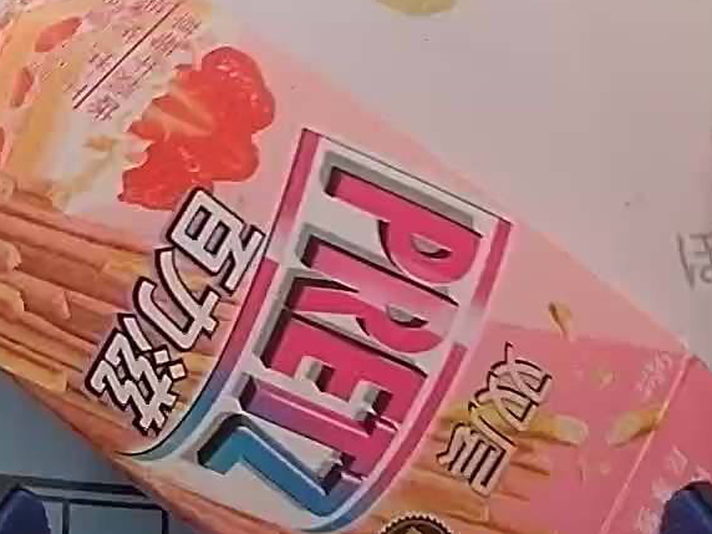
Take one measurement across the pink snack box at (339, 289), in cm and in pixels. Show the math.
True size ≈ 7.3 cm
Edge pixels: (175, 512), (435, 161)
Size in the image = √((435 − 175)² + (512 − 161)²) = 437 px
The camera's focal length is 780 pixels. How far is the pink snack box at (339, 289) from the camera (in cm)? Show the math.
Depth = focal length × true size / size in the image = 780 × 7.3 / 437 = 13.0 cm
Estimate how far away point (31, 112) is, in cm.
12.0
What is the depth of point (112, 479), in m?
0.13
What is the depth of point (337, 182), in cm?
12.9
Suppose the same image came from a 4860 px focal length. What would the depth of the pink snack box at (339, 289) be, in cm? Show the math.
Depth = focal length × true size / size in the image = 4860 × 7.3 / 437 = 81.2 cm
